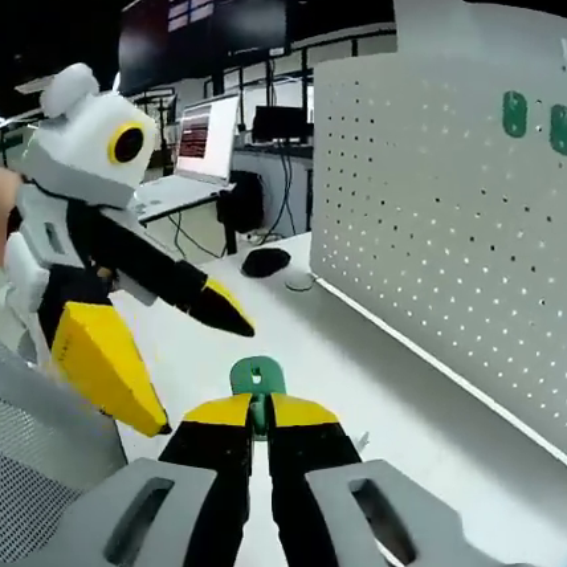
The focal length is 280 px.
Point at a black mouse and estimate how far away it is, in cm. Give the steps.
Pixel: (261, 262)
Endpoints: (243, 262), (288, 262)
Span in pixels = 288 - 243 = 45 px
Physical span ≈ 8.8 cm
Depth = focal length × physical span / span in pixels = 280 × 8.8 / 45 = 54.8 cm
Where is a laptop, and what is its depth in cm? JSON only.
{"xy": [200, 179], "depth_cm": 76.2}
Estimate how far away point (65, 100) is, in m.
0.108
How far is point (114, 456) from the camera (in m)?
0.217
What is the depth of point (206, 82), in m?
4.631
